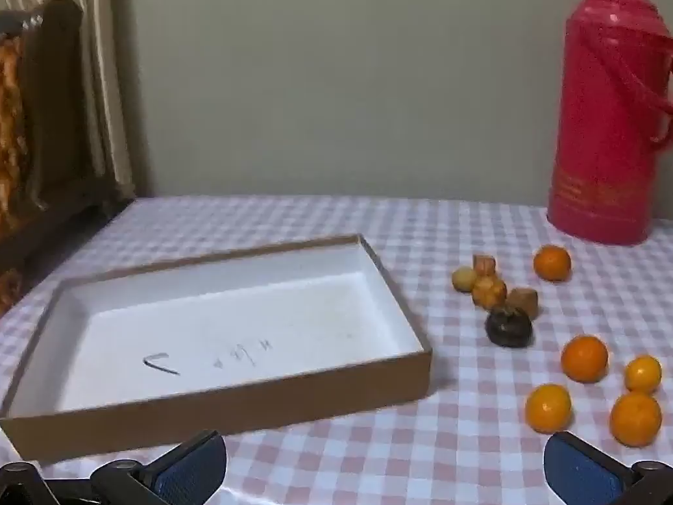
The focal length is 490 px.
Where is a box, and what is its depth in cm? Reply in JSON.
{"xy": [276, 336], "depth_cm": 42.7}
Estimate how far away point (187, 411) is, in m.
0.307
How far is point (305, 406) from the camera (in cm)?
33.3
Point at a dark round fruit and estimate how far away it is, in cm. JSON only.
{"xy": [507, 324], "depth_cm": 40.4}
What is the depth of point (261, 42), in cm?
65.2
